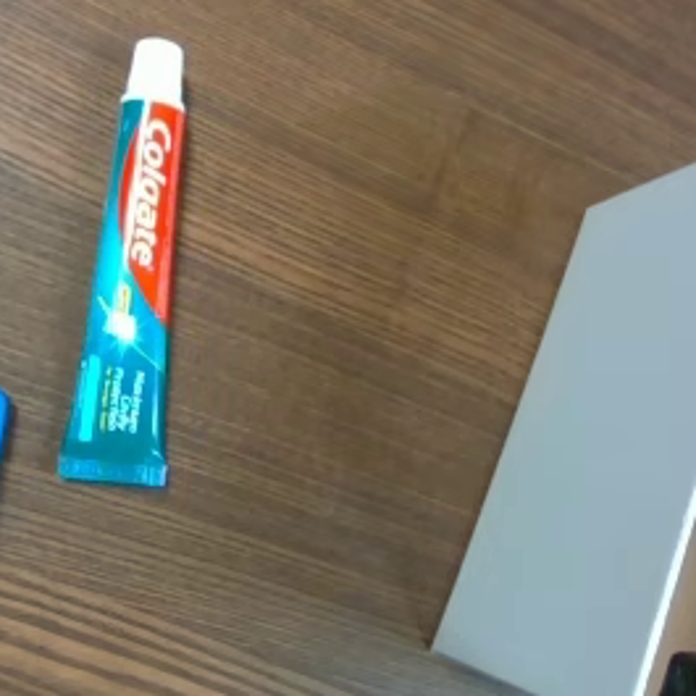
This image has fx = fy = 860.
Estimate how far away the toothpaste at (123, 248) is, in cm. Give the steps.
True size ≈ 13.6 cm
Endpoints: (113, 481), (132, 61)
Size in pixels = √((132 - 113)² + (481 - 61)²) = 420 px
Distance = focal length · true size / size in pixels = 860 · 13.6 / 420 = 27.8 cm
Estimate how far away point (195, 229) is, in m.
0.294
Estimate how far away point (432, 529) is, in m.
0.309
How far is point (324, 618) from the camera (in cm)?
29.5
